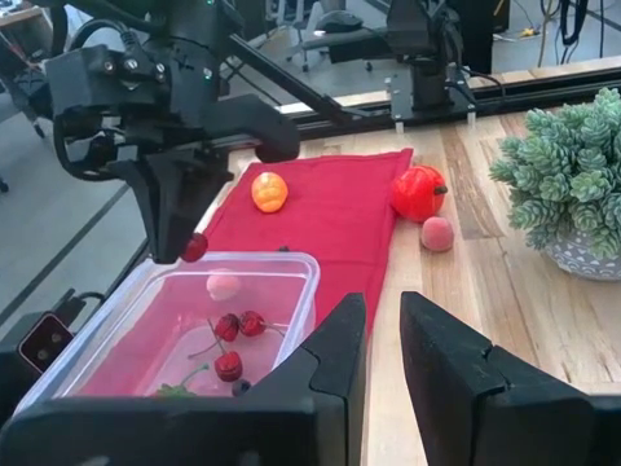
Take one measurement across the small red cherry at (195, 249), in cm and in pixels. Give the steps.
Physical span: about 2.4 cm
Edges: (187, 262), (204, 235)
Apparent span = sqrt((204 - 187)^2 + (262 - 235)^2) = 32 px
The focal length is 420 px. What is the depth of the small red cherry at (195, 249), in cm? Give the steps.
Depth = focal length * physical span / apparent span = 420 * 2.4 / 32 = 31.5 cm
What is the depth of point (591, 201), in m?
0.280
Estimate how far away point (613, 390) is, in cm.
27.3
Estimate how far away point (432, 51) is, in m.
0.573
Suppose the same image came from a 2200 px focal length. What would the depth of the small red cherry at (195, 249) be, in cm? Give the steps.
Depth = focal length * physical span / apparent span = 2200 * 2.4 / 32 = 165.0 cm
